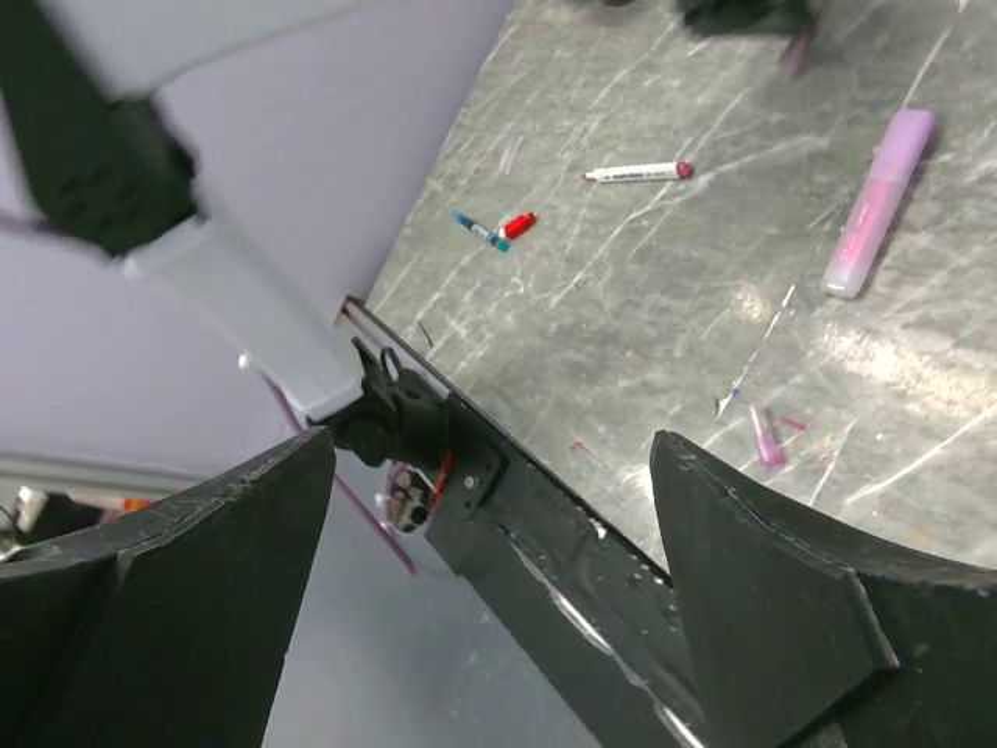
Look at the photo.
If the pink pen near column 912, row 125 is struck on the side facing toward the white pen near column 676, row 170, which way does it get knocked from the camera's view, right or left?
Answer:
right
Suppose the white pen near column 676, row 170 stays put and the pink pen near column 912, row 125 gets nudged toward it. Seen from the camera, does the pink pen near column 912, row 125 slide left or right?
Answer:
left
Using a depth slice that isolates whichever of the pink pen near column 912, row 125 and the red cap near column 521, row 225 is nearer, would the slice exclude the red cap near column 521, row 225?
Answer:
yes
If both were identical tools, which would look smaller to this wrist camera, the pink pen near column 912, row 125 or the red cap near column 521, row 225?
Answer:
the red cap
